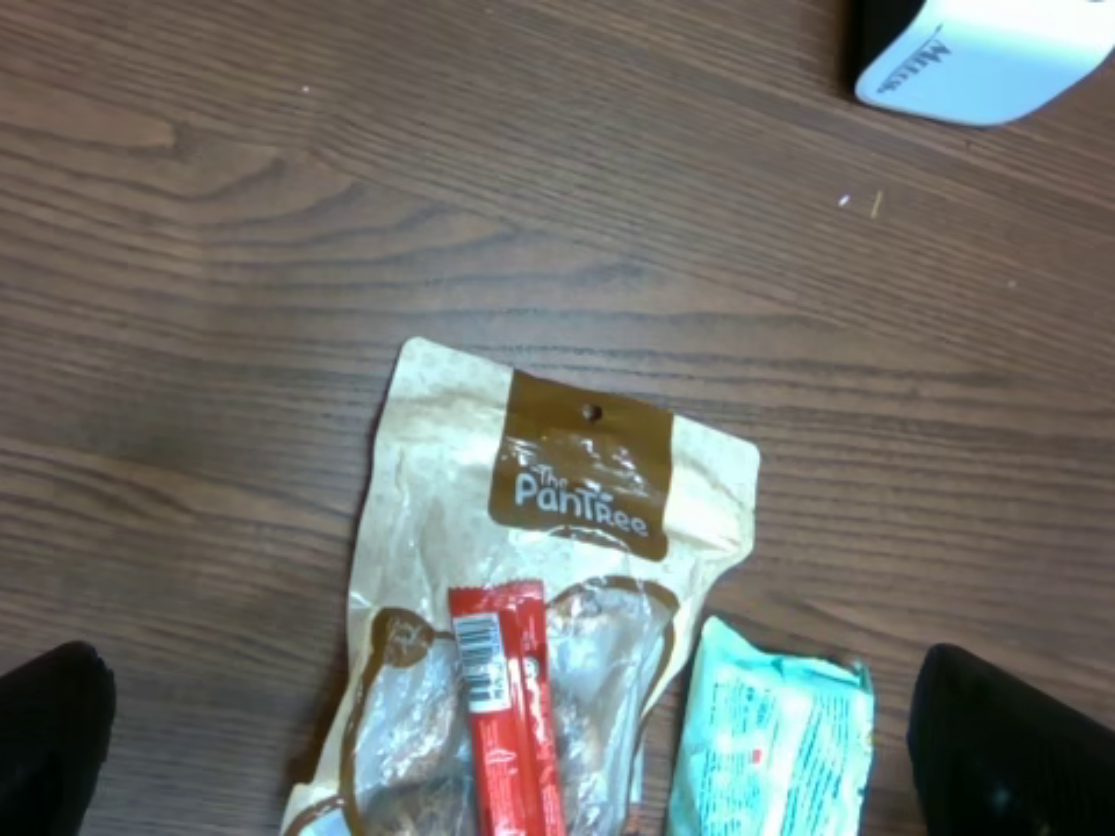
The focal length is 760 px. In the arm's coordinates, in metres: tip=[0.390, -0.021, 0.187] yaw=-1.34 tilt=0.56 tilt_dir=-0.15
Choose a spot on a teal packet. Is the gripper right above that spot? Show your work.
Teal packet: at (781, 709)
Going straight down, the gripper lands at: (385, 545)
Offset right in the image ≈ 0.028 m
Offset up in the image ≈ 0.001 m
Image right, in the arm's axes = (cos(yaw), sin(yaw)) = (cos(-1.34), sin(-1.34)) = (0.229, -0.973)
Image up, in the arm's axes = (-sin(yaw), cos(yaw)) = (0.973, 0.229)
Move = offset right × image right + offset up × image up = 0.028 × (0.229, -0.973) + 0.001 × (0.973, 0.229) = (0.007, -0.027) m
Target = tip + move = (0.390, -0.021) + (0.007, -0.027) = (0.397, -0.048) m
Distance to move = √(0.007² + (-0.027)²) = 0.028 m
Lined up (within 0.02 m)? 0.028 ≥ 0.02, so no
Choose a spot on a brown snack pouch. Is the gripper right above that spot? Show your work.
Brown snack pouch: at (549, 484)
Going straight down, the gripper lands at: (385, 545)
Offset right in the image ≈ 0.058 m
Offset up in the image ≈ 0.022 m
Image right, in the arm's axes = (cos(yaw), sin(yaw)) = (cos(-1.34), sin(-1.34)) = (0.229, -0.973)
Image up, in the arm's axes = (-sin(yaw), cos(yaw)) = (0.973, 0.229)
Move = offset right × image right + offset up × image up = 0.058 × (0.229, -0.973) + 0.022 × (0.973, 0.229) = (0.035, -0.051) m
Target = tip + move = (0.390, -0.021) + (0.035, -0.051) = (0.425, -0.072) m
Distance to move = √(0.035² + (-0.051)²) = 0.062 m
Lined up (within 0.02 m)? 0.062 ≥ 0.02, so no
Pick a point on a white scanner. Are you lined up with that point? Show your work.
White scanner: at (976, 59)
Going straight down, the gripper lands at: (385, 545)
Offset right in the image ≈ 0.228 m
Offset up in the image ≈ 0.194 m
Image right, in the arm's axes = (cos(yaw), sin(yaw)) = (cos(-1.34), sin(-1.34)) = (0.229, -0.973)
Image up, in the arm's axes = (-sin(yaw), cos(yaw)) = (0.973, 0.229)
Move = offset right × image right + offset up × image up = 0.228 × (0.229, -0.973) + 0.194 × (0.973, 0.229) = (0.241, -0.177) m
Target = tip + move = (0.390, -0.021) + (0.241, -0.177) = (0.631, -0.198) m
Distance to move = √(0.241² + (-0.177)²) = 0.299 m
Lined up (within 0.02 m)? 0.299 ≥ 0.02, so no
